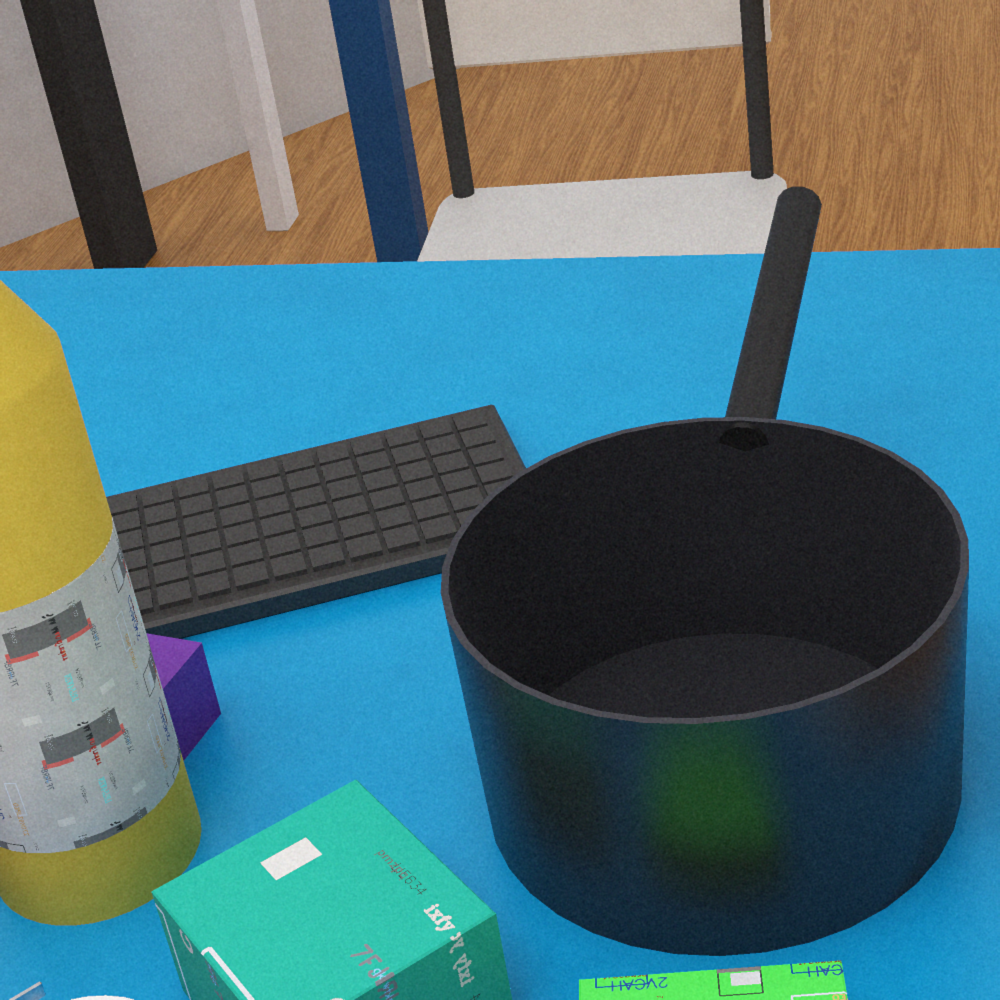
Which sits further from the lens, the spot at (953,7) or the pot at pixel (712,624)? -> The spot at (953,7) is the farther one.
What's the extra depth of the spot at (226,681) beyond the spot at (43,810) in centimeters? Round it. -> The spot at (226,681) is 16 cm farther back.
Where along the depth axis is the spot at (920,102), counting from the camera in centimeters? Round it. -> It's roughly 366 cm from the lens.
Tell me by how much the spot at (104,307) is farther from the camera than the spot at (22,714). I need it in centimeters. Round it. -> About 54 cm further away.
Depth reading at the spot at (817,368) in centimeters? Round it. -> That's 106 cm.
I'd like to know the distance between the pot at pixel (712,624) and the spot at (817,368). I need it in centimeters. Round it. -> It's about 25 cm.
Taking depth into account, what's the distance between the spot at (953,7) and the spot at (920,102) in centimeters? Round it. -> Around 52 cm, point to point.
